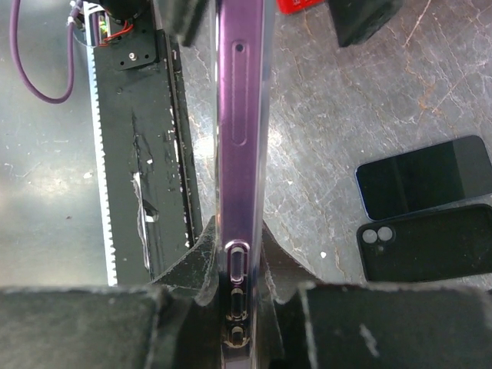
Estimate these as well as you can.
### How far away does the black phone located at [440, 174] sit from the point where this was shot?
Around 38.2 centimetres.

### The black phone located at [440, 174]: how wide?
6.9 centimetres or so.

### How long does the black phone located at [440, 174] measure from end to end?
Best guess, 14.7 centimetres.

